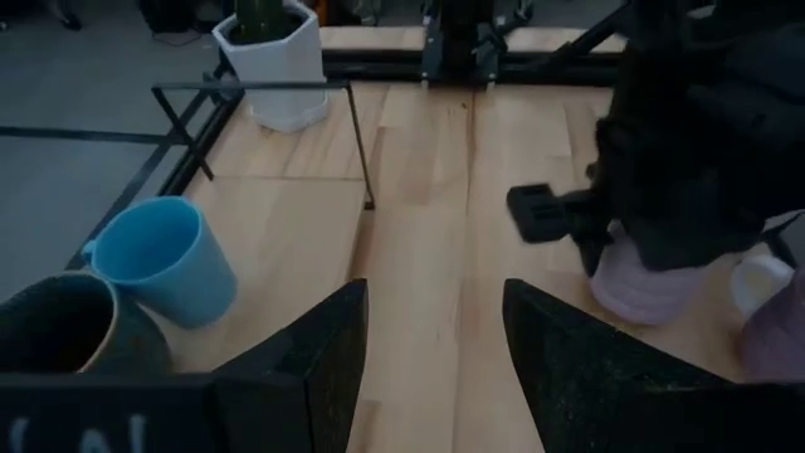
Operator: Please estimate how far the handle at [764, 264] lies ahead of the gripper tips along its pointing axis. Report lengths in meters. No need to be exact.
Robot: 0.22 meters
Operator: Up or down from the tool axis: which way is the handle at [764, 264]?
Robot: down
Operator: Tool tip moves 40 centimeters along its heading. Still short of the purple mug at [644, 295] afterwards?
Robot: no
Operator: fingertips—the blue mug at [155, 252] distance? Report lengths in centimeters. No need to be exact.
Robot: 35 centimeters
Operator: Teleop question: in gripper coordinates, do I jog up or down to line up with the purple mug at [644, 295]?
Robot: down
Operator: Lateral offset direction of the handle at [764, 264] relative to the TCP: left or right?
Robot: right
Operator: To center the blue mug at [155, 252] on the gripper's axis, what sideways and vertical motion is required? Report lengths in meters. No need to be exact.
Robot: left by 0.24 meters, then down by 0.09 meters
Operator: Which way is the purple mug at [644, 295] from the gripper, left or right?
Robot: right
